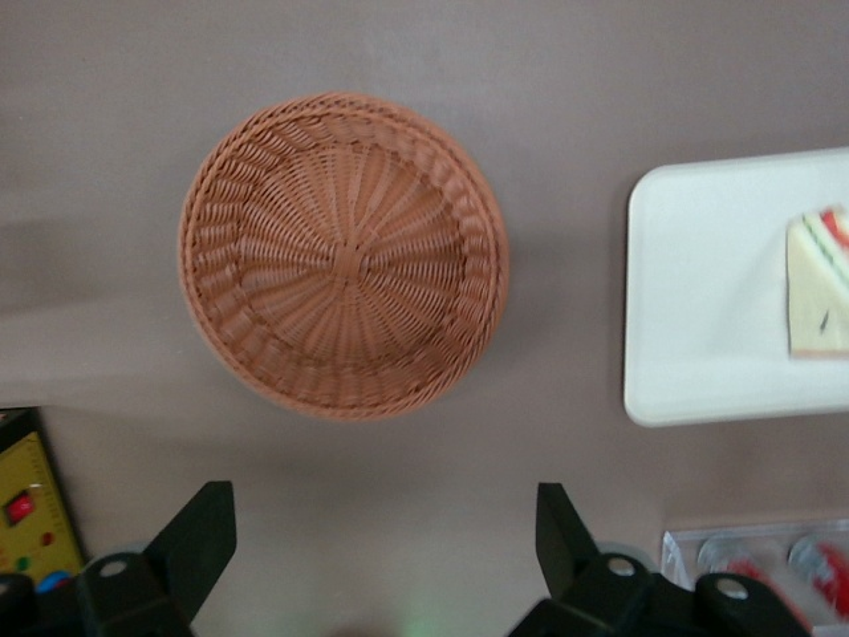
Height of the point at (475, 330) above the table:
53 mm
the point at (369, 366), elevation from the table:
16 mm
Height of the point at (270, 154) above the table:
27 mm
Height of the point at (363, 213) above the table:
16 mm
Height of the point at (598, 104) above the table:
0 mm
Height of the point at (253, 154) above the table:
38 mm
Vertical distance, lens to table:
502 mm
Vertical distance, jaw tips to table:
363 mm
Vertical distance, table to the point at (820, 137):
0 mm
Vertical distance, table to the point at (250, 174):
25 mm
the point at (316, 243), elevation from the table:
15 mm
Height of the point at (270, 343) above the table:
18 mm
